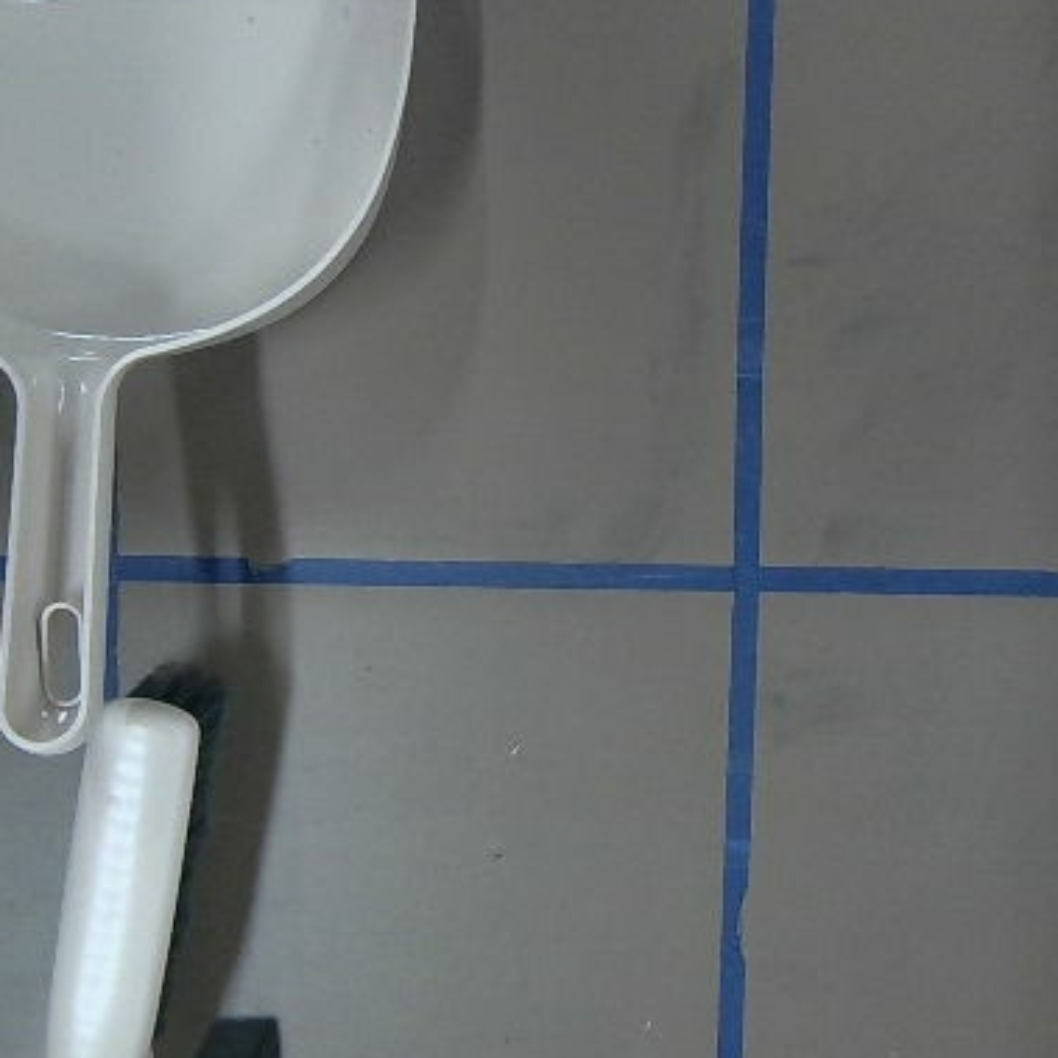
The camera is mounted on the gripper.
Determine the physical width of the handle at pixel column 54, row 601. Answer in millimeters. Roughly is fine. roughly 30 mm
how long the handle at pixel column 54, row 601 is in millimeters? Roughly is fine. Approximately 128 mm.
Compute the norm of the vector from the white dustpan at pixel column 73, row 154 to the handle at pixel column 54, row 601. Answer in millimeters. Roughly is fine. The distance is about 177 mm.
